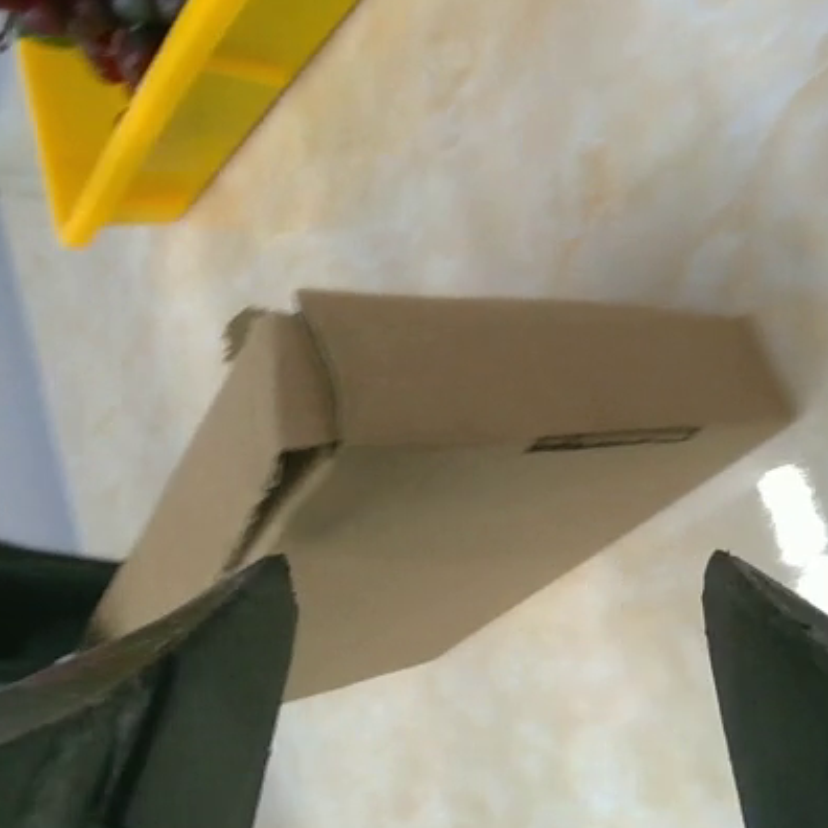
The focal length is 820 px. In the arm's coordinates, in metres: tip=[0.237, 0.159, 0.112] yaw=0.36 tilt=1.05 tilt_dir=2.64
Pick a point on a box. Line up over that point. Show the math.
Box: at (435, 454)
Spot straight below the gripper: (793, 501)
Gap right in the picture ≈ -0.010 m
Gap up in the picture ≈ 0.021 m
Picture right, in the arm's axes = (cos(yaw), sin(yaw)) = (cos(0.36), sin(0.36)) = (0.936, 0.352)
Picture up, in the arm's axes = (-sin(yaw), cos(yaw)) = (-0.352, 0.936)
Move = gap right × picture right + gap up × picture up = -0.010 × (0.936, 0.352) + 0.021 × (-0.352, 0.936) = (-0.017, 0.016) m
New position = tip + move = (0.237, 0.159) + (-0.017, 0.016) = (0.220, 0.175) m
Distance to move = √((-0.017)² + 0.016²) = 0.023 m
Lined up already (within 0.02 m)? 0.023 ≥ 0.02, so no
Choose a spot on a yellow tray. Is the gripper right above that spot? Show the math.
Yellow tray: at (126, 157)
Spot straight below the gripper: (793, 501)
Gap right in the picture ≈ -0.294 m
Gap up in the picture ≈ 0.119 m
Picture right, in the arm's axes = (cos(yaw), sin(yaw)) = (cos(0.36), sin(0.36)) = (0.936, 0.352)
Picture up, in the arm's axes = (-sin(yaw), cos(yaw)) = (-0.352, 0.936)
Move = gap right × picture right + gap up × picture up = -0.294 × (0.936, 0.352) + 0.119 × (-0.352, 0.936) = (-0.317, 0.008) m
New position = tip + move = (0.237, 0.159) + (-0.317, 0.008) = (-0.080, 0.167) m
Distance to move = √((-0.317)² + 0.008²) = 0.317 m
Lined up (within 0.02 m)? 0.317 ≥ 0.02, so no
